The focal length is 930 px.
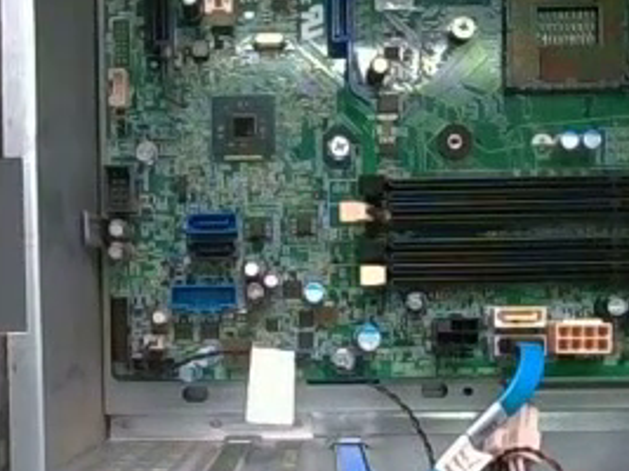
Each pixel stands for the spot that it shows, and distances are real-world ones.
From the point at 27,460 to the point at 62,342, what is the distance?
0.336ft

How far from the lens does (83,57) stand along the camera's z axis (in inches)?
12.16

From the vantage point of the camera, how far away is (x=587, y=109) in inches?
12.91

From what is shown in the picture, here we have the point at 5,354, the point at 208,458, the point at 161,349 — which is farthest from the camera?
the point at 161,349

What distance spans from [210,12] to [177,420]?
0.140 m

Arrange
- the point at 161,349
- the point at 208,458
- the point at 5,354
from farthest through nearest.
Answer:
the point at 161,349, the point at 208,458, the point at 5,354

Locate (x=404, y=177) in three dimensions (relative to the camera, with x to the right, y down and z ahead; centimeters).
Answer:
(3.0, -1.9, 32.5)

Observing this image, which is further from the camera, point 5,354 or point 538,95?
point 538,95

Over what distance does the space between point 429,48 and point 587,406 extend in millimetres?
136

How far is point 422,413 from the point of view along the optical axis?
32.9 centimetres

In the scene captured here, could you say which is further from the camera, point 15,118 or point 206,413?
point 206,413

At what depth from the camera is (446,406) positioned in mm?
329

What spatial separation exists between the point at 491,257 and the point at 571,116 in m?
0.056

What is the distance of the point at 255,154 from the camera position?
325mm

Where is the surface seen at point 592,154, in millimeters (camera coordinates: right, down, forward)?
(95, -27, 326)

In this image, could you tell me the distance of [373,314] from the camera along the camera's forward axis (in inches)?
12.64

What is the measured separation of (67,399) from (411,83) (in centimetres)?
15.7

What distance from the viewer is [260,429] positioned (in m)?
0.278

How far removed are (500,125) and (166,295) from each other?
0.129 m

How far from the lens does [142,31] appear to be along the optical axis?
330 millimetres

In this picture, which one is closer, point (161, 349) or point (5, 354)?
point (5, 354)

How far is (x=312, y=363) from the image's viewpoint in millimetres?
322

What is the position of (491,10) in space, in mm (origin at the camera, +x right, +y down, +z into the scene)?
(60, -76, 330)
